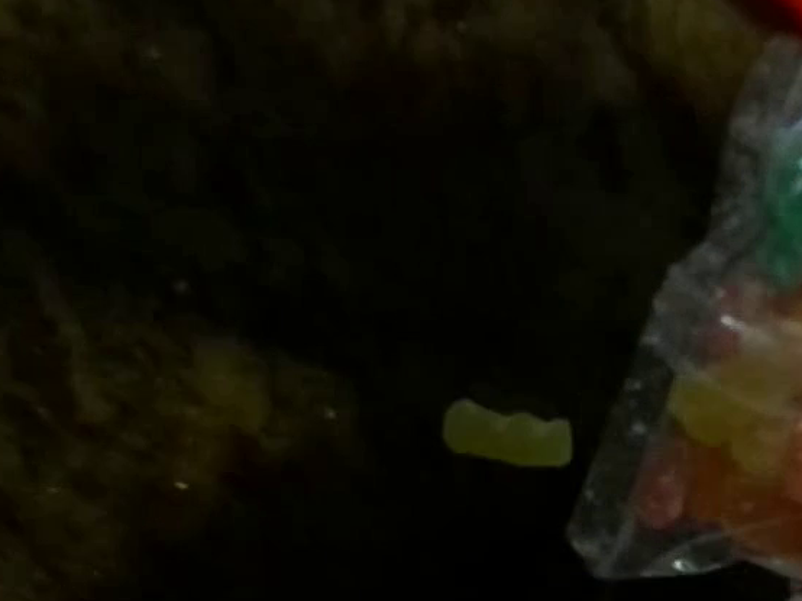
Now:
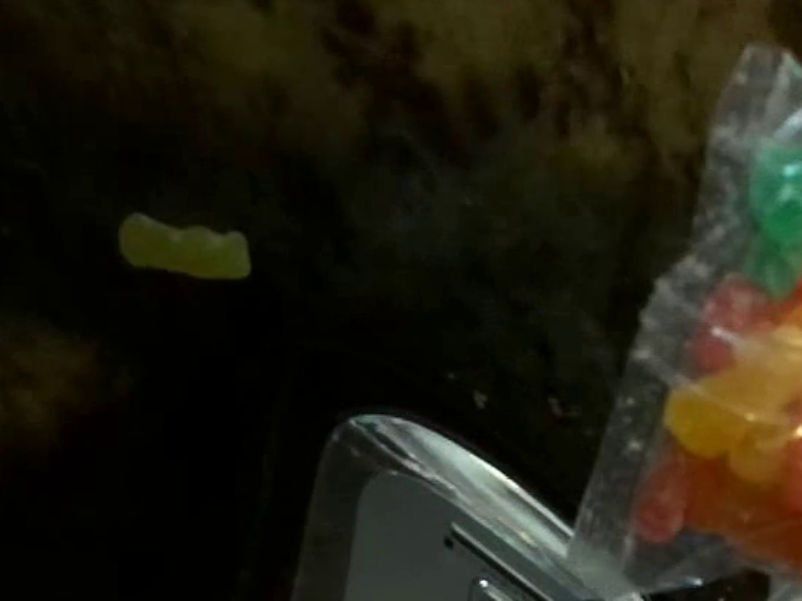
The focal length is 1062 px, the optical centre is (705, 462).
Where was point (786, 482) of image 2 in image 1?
moved
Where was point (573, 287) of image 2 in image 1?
out of view
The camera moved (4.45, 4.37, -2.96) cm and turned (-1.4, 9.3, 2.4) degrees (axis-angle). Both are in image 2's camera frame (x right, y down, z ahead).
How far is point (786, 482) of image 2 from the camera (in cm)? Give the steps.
In image 1: it moved, so can't triangulate
Depth ≈ 17.4 cm
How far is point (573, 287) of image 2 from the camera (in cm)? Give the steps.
In image 1: out of view, so can't triangulate
Depth ≈ 28.9 cm
